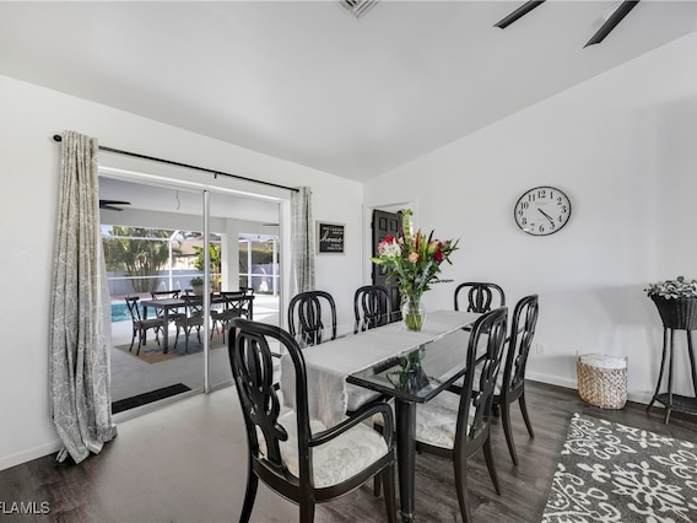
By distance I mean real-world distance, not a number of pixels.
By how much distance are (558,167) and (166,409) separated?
438 centimetres

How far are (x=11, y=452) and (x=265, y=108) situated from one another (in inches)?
119

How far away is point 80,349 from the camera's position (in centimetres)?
238

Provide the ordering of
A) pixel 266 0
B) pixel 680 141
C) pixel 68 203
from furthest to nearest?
1. pixel 680 141
2. pixel 68 203
3. pixel 266 0

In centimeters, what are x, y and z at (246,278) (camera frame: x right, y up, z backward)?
(-124, -20, -417)

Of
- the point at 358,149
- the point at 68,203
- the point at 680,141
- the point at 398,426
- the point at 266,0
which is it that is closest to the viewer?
the point at 398,426

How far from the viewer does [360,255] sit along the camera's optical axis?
5063mm

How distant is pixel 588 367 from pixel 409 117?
2891 mm

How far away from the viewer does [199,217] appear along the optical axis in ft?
11.3

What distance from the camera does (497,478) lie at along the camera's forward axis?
1.90 meters

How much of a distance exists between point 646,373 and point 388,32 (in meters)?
3.58

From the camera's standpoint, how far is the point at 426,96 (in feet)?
10.3

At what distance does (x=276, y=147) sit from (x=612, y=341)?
3.87 m

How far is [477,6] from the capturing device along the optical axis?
85.1 inches

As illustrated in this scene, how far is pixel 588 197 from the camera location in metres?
3.23

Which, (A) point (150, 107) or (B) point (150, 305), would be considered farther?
(B) point (150, 305)

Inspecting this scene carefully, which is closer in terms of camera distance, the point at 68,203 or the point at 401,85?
the point at 68,203

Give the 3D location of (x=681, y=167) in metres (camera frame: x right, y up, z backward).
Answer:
(2.84, 0.80, -2.80)

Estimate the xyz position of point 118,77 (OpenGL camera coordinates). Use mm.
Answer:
(-1564, 1250, -2358)

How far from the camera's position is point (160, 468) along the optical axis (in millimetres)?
2191

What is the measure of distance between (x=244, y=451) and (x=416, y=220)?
10.6ft

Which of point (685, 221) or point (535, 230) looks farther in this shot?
point (535, 230)

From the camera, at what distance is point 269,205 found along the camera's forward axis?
4.15 meters
